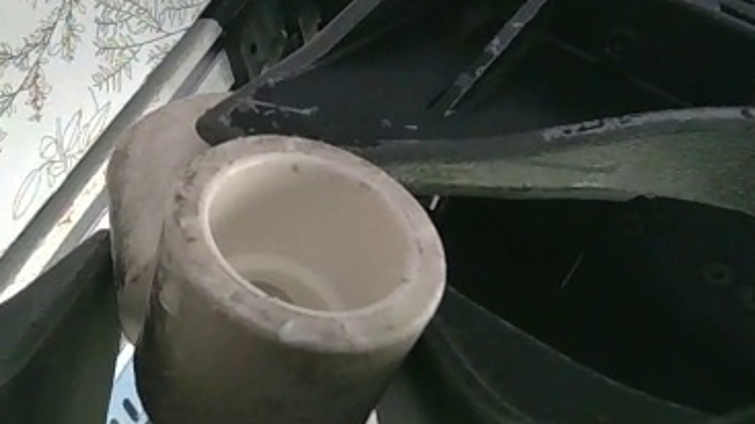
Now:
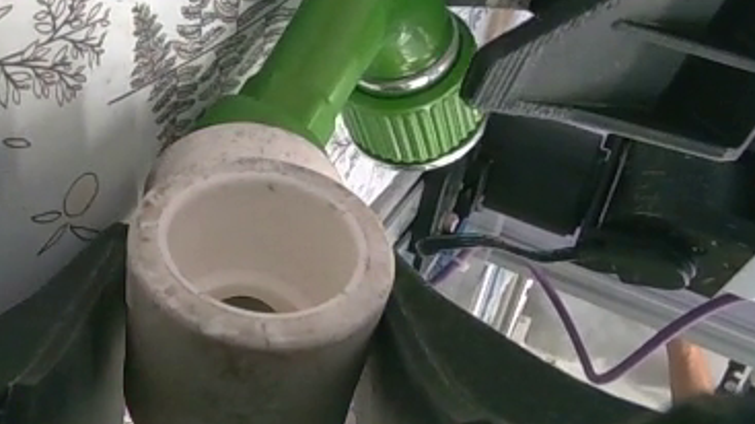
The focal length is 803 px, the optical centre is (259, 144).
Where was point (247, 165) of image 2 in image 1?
moved
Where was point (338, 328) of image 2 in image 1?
moved
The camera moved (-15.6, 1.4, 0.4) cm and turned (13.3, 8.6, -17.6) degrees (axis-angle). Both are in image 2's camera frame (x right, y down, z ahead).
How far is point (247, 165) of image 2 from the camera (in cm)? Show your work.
Same point in image 1: it moved, so can't triangulate
Estimated depth ≈ 12.2 cm
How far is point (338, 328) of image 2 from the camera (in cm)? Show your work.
Same point in image 1: it moved, so can't triangulate
Estimated depth ≈ 10.1 cm
